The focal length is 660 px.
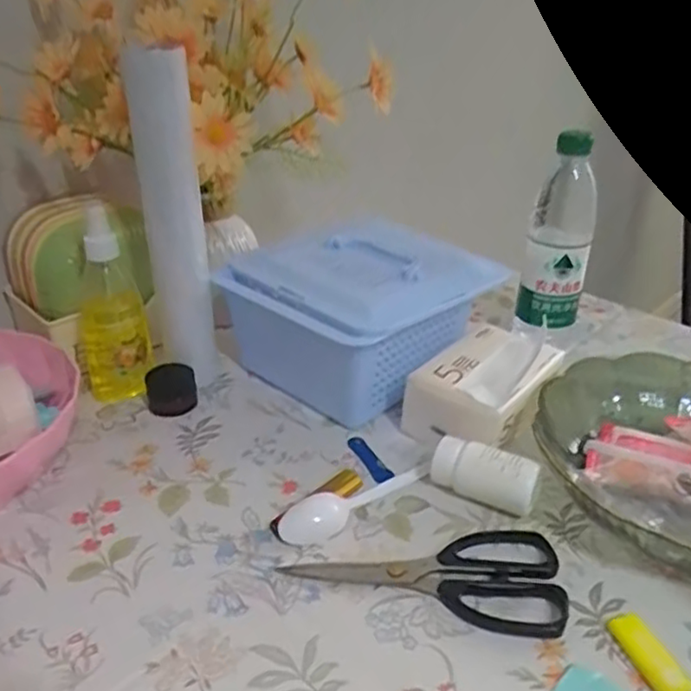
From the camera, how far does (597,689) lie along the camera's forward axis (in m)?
0.371

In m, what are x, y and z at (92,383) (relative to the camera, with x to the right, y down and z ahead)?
(-0.241, 0.036, 0.631)

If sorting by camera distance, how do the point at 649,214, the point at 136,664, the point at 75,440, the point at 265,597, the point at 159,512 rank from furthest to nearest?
the point at 649,214 > the point at 75,440 > the point at 159,512 > the point at 265,597 > the point at 136,664

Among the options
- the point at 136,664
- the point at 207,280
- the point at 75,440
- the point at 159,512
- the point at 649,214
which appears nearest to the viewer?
the point at 136,664

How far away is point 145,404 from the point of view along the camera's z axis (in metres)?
0.617

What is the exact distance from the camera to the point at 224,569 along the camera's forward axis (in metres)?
0.452

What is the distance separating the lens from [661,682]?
1.227 feet

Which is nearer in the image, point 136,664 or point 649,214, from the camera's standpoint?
point 136,664

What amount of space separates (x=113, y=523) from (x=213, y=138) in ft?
1.028

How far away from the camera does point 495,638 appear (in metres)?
0.407

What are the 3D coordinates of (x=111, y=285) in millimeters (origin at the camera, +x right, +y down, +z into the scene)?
(-206, -53, 582)

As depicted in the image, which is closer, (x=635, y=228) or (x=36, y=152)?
(x=36, y=152)

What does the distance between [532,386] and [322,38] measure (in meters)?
0.391

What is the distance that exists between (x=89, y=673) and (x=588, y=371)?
1.507 feet

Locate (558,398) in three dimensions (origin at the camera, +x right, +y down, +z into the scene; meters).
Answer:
(0.193, 0.048, 0.603)

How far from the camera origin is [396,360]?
0.593 m

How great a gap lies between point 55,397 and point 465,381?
358mm

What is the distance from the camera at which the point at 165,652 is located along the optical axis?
396 mm

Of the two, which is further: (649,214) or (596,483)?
(649,214)

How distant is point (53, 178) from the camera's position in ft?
2.149

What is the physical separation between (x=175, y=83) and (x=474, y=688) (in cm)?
46.3

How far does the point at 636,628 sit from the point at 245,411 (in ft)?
1.170

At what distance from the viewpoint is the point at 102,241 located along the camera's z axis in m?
0.562
